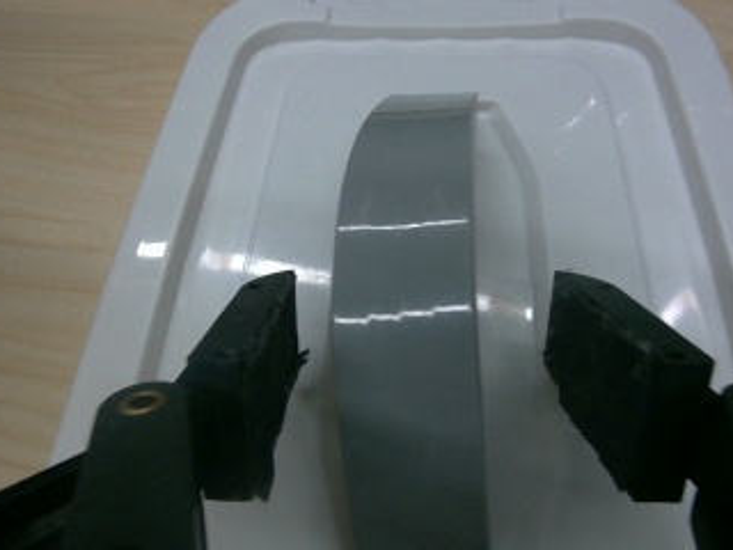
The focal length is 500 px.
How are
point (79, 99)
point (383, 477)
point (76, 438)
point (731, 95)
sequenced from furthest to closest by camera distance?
point (79, 99) > point (731, 95) > point (76, 438) > point (383, 477)

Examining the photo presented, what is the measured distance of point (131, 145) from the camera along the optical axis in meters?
0.166

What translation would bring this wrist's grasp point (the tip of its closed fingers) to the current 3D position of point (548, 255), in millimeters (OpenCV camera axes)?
(38, -12, 23)

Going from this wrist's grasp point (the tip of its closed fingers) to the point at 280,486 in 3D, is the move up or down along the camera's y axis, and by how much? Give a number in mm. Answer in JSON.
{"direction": "down", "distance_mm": 42}

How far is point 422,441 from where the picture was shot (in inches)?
3.23

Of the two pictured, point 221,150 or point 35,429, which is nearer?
point 35,429

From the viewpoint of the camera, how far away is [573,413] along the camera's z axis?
8.7 cm

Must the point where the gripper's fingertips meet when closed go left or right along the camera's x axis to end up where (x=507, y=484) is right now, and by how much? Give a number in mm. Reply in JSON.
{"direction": "right", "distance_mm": 20}

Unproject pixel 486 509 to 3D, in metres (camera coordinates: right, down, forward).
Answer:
(0.020, 0.040, 0.083)

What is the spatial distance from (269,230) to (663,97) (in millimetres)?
132

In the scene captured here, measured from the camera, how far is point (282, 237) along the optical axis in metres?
0.145

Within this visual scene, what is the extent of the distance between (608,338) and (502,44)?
134mm

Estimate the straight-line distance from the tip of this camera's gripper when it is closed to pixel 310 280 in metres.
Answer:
0.037

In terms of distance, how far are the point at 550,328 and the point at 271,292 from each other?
53mm

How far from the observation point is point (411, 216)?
94mm

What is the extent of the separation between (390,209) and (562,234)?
2.59 inches

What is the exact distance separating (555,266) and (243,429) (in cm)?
9.7

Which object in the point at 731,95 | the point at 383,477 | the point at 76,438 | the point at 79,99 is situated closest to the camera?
the point at 383,477

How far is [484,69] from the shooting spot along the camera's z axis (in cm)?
16.8

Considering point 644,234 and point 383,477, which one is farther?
point 644,234

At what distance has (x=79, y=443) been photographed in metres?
0.122

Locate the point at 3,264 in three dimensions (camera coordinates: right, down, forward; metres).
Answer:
(-0.107, -0.003, 0.148)

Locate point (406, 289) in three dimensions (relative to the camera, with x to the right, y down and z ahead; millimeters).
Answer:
(7, 3, 88)

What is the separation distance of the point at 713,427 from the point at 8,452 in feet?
0.484

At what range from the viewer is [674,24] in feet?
0.561

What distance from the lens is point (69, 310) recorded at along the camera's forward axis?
14.0cm

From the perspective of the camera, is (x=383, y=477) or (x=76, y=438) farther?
(x=76, y=438)
